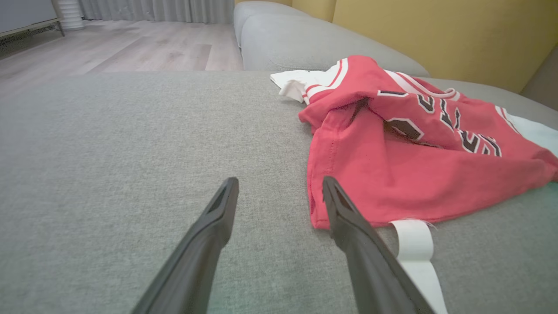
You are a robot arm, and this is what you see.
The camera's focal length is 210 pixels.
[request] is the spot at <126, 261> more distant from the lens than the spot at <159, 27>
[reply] No
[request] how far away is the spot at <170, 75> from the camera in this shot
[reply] 0.337 m
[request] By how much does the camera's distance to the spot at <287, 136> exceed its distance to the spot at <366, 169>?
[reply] 0.045 m
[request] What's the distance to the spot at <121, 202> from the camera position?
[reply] 0.149 m
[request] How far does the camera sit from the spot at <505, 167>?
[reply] 0.175 m
